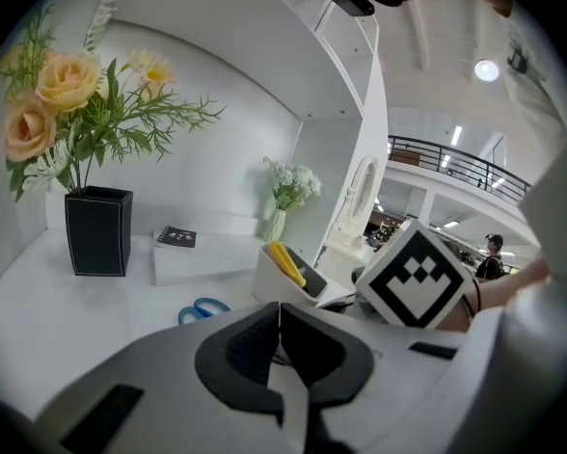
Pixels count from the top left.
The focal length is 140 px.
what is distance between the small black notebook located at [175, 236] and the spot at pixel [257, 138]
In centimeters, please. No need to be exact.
38 cm
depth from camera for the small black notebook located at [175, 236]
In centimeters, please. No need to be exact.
29 cm
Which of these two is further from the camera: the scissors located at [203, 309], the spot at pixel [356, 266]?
the spot at pixel [356, 266]
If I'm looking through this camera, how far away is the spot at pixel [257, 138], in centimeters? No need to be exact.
43 cm
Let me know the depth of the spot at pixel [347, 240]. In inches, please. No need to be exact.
39 in
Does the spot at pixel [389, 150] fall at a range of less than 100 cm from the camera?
no
